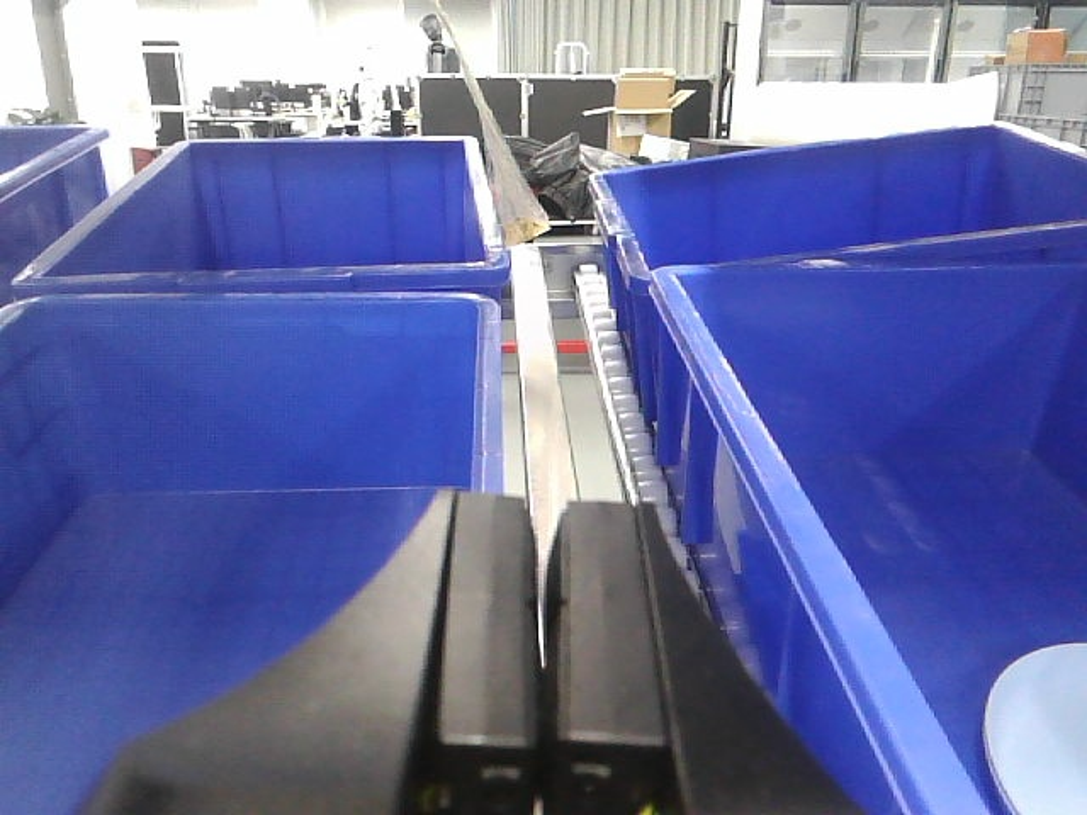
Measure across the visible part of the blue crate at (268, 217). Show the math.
Physical size ≈ 35.4 cm
Edge pixels: (91, 217), (495, 218)
Size in the image = √((495 − 91)² + (218 − 217)²) = 404 px
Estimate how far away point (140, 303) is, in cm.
57.1
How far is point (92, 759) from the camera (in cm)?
43.2
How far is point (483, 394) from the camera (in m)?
0.466
